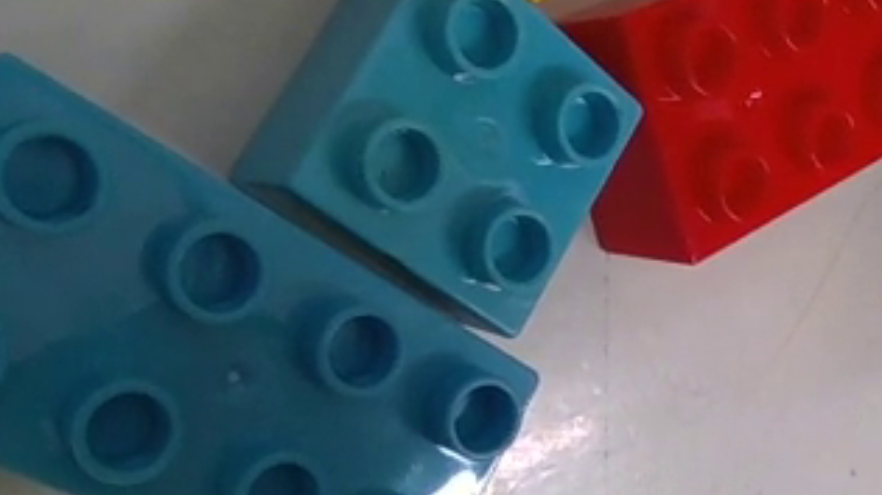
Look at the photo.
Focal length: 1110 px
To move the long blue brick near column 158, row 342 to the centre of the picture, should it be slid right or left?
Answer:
Right.
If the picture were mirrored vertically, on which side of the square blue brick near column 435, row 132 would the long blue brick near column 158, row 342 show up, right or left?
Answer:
Left.
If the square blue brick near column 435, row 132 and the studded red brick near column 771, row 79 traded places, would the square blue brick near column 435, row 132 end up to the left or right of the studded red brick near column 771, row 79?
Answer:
Right.
